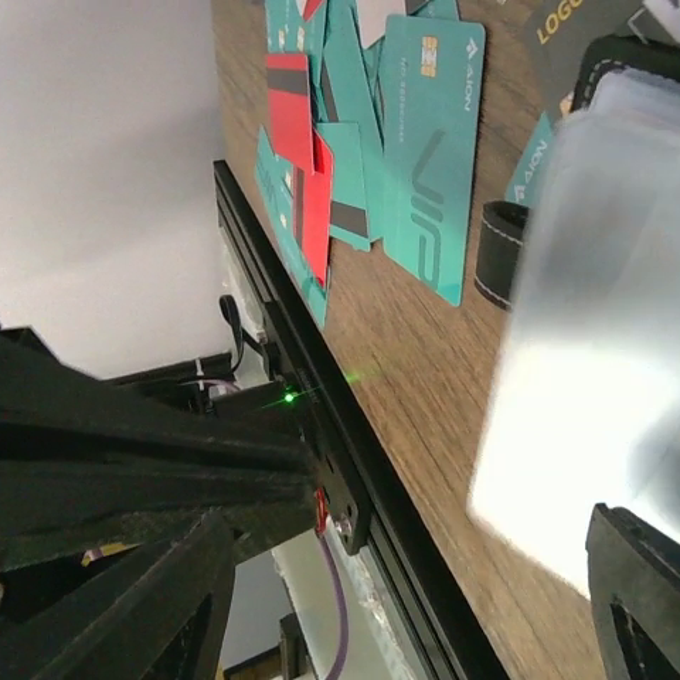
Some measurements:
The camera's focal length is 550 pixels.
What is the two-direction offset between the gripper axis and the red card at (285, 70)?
left 6.5 cm, then up 7.8 cm
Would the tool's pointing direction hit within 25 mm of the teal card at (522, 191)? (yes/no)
no
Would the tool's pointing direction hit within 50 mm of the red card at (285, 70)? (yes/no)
no
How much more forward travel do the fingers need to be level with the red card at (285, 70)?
approx. 24.4 cm
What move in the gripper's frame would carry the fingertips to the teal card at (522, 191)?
right 2.9 cm, then up 4.5 cm, then forward 7.8 cm
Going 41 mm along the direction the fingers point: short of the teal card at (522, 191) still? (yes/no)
yes
